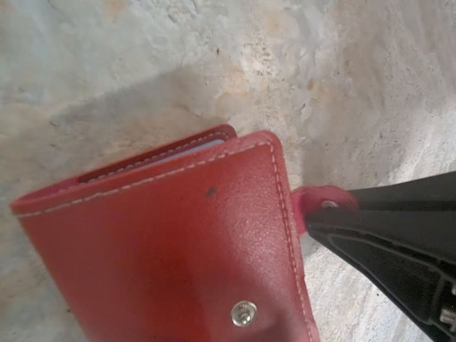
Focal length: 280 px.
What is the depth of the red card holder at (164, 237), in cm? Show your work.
Actual span ≈ 7.1 cm
Edge pixels: (85, 333), (301, 256)
Span in pixels = √((301 − 85)² + (333 − 256)²) = 229 px
Distance = focal length × actual span ÷ span in pixels = 280 × 7.1 ÷ 229 = 8.7 cm
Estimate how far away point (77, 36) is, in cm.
8.6
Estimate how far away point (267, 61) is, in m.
0.122
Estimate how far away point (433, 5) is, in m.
0.179
